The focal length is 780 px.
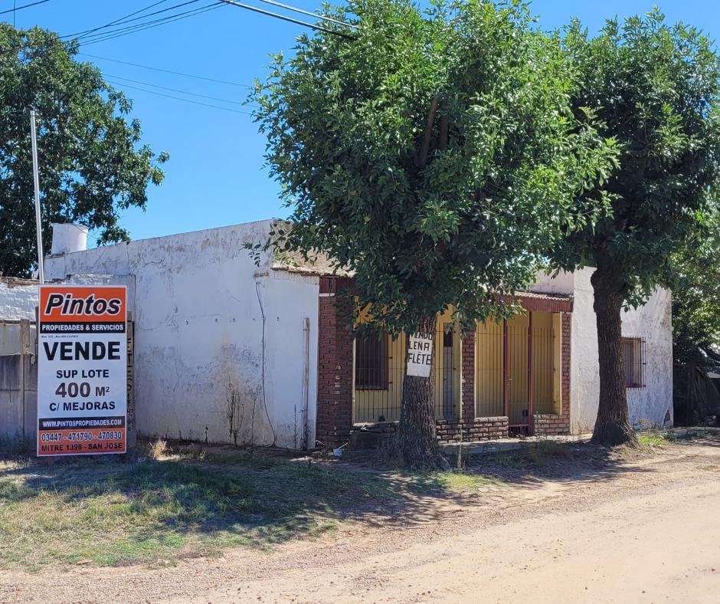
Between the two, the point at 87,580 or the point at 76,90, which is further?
the point at 76,90

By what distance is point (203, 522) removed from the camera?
8281 mm

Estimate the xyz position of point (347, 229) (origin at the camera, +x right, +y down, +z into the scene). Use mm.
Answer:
(-170, -976, 10562)

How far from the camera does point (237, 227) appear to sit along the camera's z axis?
575 inches

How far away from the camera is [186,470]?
10.1 m

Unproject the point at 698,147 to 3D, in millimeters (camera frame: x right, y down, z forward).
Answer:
(5691, -2597, 13188)

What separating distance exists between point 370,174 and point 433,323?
2786 mm

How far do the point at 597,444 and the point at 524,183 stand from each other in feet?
22.4

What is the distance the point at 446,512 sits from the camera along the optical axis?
9.51 meters

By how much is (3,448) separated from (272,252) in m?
5.37

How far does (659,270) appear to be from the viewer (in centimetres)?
1389

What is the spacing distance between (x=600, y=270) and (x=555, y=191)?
535cm

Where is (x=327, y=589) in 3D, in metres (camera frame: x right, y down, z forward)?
(-0.26, 2.30, 6.25)

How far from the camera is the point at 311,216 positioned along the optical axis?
1102 cm

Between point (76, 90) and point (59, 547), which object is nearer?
point (59, 547)

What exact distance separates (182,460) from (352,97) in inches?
240

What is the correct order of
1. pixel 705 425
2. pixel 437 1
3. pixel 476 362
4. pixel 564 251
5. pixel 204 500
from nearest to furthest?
pixel 204 500 → pixel 437 1 → pixel 564 251 → pixel 476 362 → pixel 705 425

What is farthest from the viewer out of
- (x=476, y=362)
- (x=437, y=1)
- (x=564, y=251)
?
(x=476, y=362)

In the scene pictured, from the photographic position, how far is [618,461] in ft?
46.0

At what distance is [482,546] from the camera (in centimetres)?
776

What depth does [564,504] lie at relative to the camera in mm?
10109

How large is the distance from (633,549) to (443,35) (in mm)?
6787
